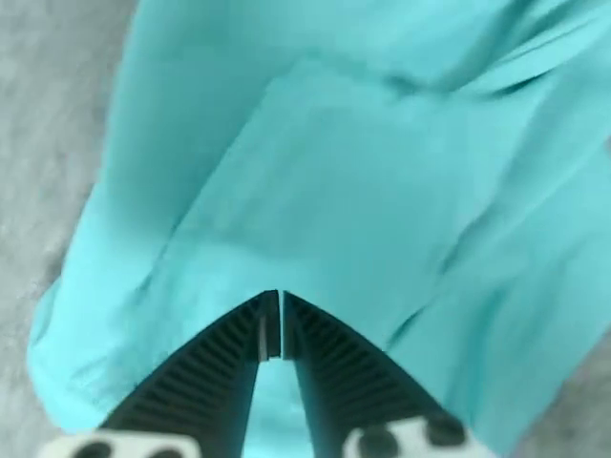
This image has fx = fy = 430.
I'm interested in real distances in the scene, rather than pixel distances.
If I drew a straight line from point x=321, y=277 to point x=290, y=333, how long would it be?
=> 2.8 centimetres.
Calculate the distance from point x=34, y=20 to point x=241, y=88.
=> 7.1 centimetres.
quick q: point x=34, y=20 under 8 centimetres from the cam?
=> No.
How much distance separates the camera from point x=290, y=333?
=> 11.9 centimetres.
